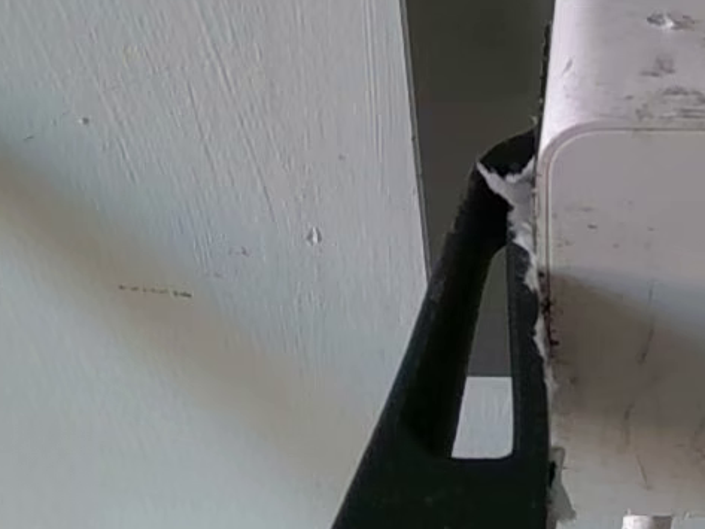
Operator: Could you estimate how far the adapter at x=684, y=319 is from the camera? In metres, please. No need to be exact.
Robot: approximately 0.10 metres
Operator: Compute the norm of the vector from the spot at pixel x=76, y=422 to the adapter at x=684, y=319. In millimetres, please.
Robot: approximately 147 millimetres
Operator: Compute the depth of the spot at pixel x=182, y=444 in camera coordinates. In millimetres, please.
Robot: approximately 213 millimetres
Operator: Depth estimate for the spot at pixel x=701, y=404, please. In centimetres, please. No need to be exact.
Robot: approximately 11 centimetres
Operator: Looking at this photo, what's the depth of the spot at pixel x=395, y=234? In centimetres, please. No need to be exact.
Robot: approximately 17 centimetres
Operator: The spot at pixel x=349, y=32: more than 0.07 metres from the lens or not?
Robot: yes
